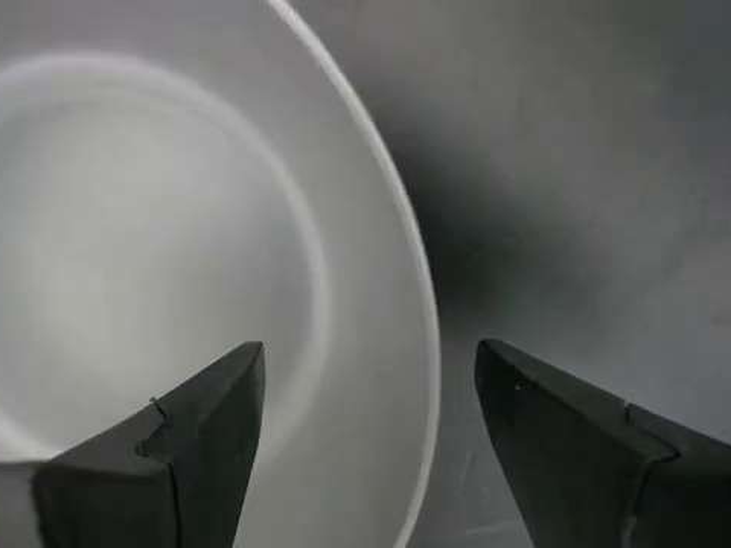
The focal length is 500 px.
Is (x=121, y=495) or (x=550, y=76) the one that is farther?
(x=550, y=76)

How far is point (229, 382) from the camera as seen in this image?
81 millimetres

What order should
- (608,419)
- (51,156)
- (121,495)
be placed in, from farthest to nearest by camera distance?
(51,156) > (608,419) > (121,495)

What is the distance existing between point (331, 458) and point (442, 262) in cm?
6.0

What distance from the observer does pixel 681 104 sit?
0.414 ft

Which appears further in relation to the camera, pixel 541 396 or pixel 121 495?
pixel 541 396

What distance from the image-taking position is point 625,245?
0.437ft

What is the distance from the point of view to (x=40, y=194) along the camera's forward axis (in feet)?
0.40

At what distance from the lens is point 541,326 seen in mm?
137

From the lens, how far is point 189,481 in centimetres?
6.2

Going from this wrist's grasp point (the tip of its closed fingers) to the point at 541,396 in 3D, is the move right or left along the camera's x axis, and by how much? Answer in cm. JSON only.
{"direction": "right", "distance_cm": 2.8}

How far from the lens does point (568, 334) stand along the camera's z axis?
0.14 meters

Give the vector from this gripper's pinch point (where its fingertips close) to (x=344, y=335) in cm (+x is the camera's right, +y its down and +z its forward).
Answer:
(-0.6, -0.3, 2.1)

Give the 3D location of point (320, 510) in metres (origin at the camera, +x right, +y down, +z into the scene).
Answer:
(-0.012, 0.064, 0.131)

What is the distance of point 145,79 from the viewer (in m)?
0.12

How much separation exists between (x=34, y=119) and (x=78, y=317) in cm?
5.3

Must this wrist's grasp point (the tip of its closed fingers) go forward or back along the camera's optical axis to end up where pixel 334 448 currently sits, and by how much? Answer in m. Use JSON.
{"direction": "forward", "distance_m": 0.021}

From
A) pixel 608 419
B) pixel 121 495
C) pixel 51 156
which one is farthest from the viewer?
pixel 51 156

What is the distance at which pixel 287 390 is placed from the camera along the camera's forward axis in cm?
13.4

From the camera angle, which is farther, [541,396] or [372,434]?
[372,434]

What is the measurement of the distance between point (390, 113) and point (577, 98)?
46mm

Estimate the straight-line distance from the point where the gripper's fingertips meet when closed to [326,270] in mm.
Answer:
30

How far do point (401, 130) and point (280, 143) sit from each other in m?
0.03

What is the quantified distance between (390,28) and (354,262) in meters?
0.06

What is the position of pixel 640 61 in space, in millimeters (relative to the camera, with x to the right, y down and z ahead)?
(65, -51, 124)

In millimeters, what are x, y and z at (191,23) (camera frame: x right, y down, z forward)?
(-42, -60, 115)

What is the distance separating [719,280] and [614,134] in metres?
0.05
